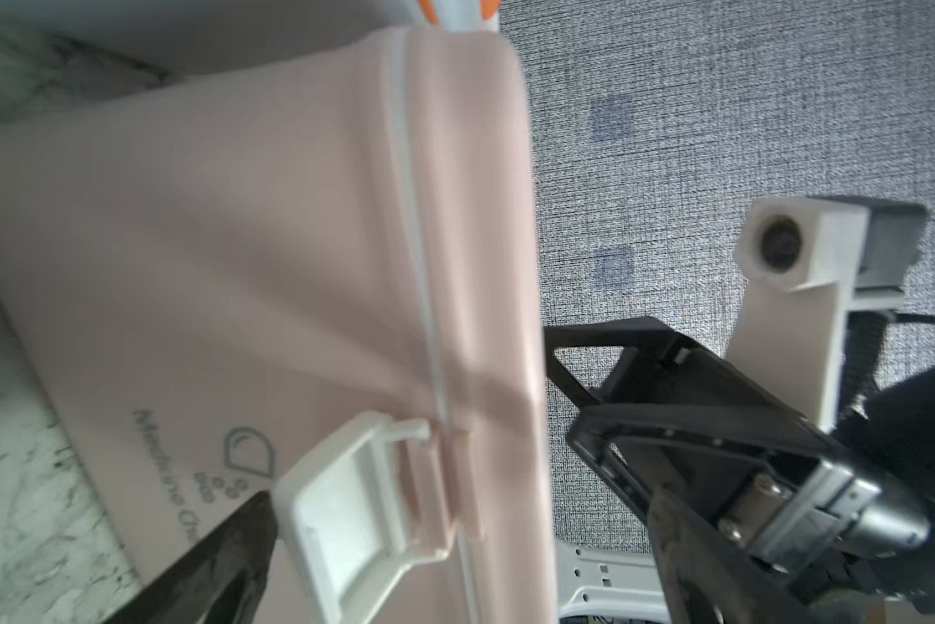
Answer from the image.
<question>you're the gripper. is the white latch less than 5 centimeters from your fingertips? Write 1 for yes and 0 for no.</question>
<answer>1</answer>
